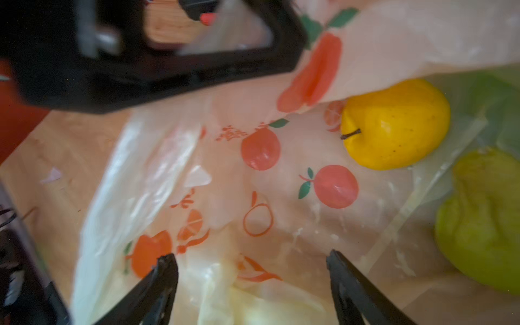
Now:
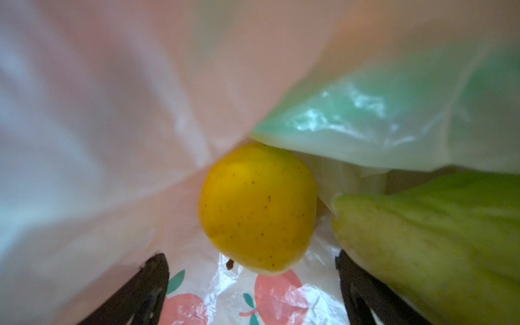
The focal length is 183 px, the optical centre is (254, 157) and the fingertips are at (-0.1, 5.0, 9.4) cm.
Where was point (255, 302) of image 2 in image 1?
[314, 177]
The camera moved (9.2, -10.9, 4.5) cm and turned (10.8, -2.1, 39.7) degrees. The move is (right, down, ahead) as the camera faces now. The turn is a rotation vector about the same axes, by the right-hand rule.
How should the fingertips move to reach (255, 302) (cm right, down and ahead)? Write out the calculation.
Match in image 1: (314, 177)
Lens distortion: small
Without the rotation = (314, 177) rotated by (-10.8, 2.1, -39.7) degrees = (333, 163)
Parallax in y = 163 - 302 = -139 px
Pixels from centre = 163 - 157 = 6 px
Depth = (focal length * move down - pixels from centre * move ahead) / parallax = (183 * (-10.9) - 6 * 4.5) / (-139) = (-1994.7 - 27) / (-139) = -2021.7 / (-139) = 14.5 cm
Right of the camera ~ 0.1 cm
Down from the camera ~ 10.8 cm
Offset = (right, down, depth) - fingertips = (0.1, 10.8, 14.5) - (-0.1, 5.0, 9.4) = (0.2, 5.8, 5.1) cm
Between the fingers? no
